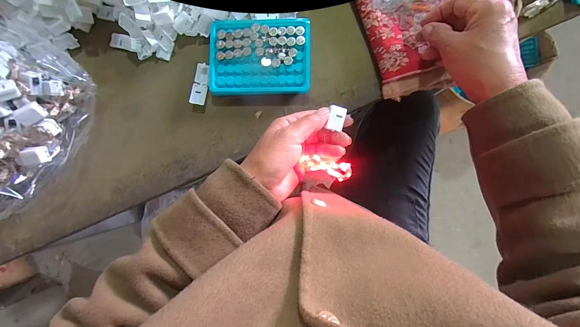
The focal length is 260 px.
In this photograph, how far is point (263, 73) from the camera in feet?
1.114

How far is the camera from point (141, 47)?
349 mm

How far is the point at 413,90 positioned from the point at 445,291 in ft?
0.800

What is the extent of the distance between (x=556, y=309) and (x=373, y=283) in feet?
0.520

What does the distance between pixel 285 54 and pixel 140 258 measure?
10.88 inches

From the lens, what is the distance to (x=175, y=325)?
0.480ft

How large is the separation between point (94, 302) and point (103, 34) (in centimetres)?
34.3

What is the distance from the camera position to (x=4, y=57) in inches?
11.99

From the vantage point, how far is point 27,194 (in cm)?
30.8

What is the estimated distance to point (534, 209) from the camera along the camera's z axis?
9.01 inches

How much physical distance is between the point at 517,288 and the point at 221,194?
11.41 inches

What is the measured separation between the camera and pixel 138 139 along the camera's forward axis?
0.362 meters

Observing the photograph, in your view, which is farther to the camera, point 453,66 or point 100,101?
point 100,101

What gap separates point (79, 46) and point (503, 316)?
525 millimetres

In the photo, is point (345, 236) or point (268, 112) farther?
point (268, 112)

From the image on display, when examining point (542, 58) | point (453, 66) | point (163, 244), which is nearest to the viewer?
point (163, 244)

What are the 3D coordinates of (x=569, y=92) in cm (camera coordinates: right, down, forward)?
(106.8, -27.1, 100.0)

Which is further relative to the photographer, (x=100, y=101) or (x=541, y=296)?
(x=100, y=101)

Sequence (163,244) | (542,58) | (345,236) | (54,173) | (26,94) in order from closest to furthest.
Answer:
(345,236)
(163,244)
(26,94)
(54,173)
(542,58)

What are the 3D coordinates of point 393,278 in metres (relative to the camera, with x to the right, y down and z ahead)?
(0.071, 0.079, 0.180)

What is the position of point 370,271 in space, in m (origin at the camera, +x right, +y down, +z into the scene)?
(0.059, 0.079, 0.191)

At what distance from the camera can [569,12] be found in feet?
1.083

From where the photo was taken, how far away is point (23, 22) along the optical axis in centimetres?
32.1
